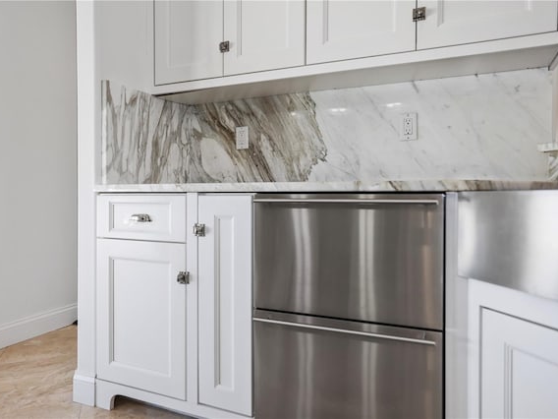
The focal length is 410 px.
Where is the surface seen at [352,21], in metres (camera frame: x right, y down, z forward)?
(0.29, -0.73, 1.60)

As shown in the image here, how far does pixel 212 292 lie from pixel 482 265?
0.93 meters

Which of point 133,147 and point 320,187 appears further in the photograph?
point 133,147

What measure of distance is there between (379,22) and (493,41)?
408mm

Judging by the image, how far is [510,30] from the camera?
1.37 meters

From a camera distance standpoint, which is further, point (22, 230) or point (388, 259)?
point (22, 230)

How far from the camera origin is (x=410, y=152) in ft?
5.90

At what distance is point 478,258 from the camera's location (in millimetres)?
824

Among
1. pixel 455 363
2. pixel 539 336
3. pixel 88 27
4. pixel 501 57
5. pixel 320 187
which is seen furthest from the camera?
pixel 88 27

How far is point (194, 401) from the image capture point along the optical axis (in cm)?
151

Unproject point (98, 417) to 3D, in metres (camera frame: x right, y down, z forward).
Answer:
(-0.72, 0.83, 1.65)

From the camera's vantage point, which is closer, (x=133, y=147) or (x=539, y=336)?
(x=539, y=336)

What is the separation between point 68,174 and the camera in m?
2.92

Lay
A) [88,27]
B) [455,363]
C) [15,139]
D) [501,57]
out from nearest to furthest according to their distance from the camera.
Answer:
[455,363] < [501,57] < [88,27] < [15,139]

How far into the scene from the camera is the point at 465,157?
67.3 inches

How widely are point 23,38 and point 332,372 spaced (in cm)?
270

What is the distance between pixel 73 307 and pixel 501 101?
2897 millimetres

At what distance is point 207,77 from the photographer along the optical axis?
1.91 meters

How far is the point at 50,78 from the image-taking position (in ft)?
9.06

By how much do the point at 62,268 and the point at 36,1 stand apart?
1.75 m

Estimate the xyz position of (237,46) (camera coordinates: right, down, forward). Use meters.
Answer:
(-0.18, -0.72, 1.83)

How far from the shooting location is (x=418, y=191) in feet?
3.69

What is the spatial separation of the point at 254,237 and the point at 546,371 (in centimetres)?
87
